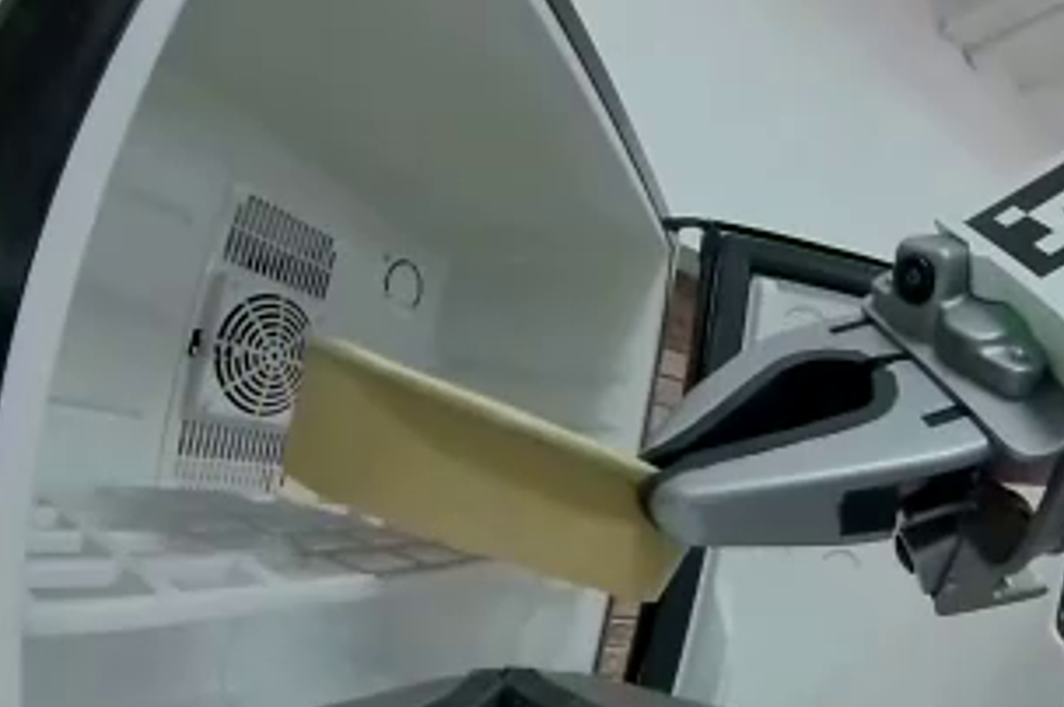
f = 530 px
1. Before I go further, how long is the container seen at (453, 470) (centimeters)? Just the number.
13.4
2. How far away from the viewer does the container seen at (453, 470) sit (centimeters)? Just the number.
16.1
